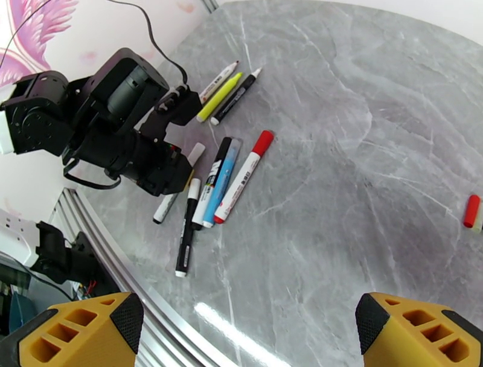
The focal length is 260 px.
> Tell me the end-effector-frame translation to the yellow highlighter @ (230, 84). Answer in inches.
1.3 inches left; 1.8 inches up; 16.1 inches forward.
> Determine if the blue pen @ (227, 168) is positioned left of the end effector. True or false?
True.
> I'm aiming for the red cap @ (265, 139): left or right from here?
Right.
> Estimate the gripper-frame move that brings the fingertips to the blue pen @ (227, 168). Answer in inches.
1.2 inches left; 2.4 inches down; 10.8 inches forward.
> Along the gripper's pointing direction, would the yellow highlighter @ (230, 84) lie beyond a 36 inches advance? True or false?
False.
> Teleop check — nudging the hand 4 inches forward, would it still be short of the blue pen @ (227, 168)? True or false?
True.
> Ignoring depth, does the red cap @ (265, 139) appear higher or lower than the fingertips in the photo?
Higher.
